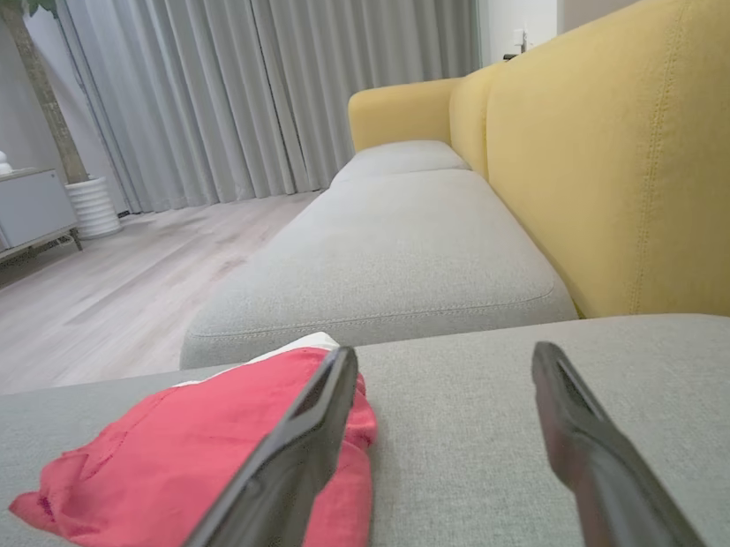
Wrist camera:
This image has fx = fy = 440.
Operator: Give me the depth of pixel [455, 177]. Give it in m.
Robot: 1.32
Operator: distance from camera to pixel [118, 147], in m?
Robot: 3.74
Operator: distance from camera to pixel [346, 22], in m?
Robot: 3.29
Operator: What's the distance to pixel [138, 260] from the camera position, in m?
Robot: 2.44
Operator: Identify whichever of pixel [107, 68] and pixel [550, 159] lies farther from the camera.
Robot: pixel [107, 68]
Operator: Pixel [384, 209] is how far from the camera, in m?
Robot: 0.97
